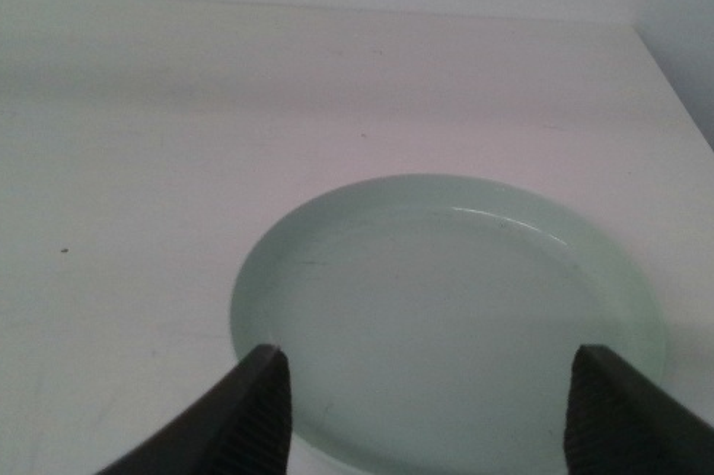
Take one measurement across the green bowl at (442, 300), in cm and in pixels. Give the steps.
Real size: about 18.8 cm
Edge pixels: (230, 324), (662, 324)
Apparent size = 662 - 230 = 432 px
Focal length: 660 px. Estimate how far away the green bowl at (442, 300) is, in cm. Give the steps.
Depth = focal length * real size / apparent size = 660 * 18.8 / 432 = 28.7 cm
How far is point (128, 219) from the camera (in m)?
0.354
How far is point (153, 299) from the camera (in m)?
0.309
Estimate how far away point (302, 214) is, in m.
0.341
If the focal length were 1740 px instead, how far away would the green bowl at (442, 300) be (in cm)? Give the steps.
Depth = focal length * real size / apparent size = 1740 * 18.8 / 432 = 75.7 cm
